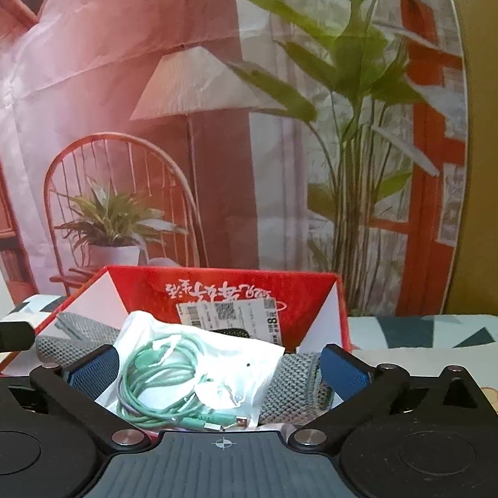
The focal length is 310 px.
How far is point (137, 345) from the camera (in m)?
0.271
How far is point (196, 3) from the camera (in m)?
0.397
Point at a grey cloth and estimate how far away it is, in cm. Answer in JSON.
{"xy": [289, 392], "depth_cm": 19.5}
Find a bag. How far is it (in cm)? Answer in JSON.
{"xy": [193, 365], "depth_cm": 24.9}
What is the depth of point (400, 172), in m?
0.447
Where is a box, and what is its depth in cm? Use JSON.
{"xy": [336, 311], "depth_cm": 28.7}
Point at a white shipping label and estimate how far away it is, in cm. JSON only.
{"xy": [230, 313], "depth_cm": 38.7}
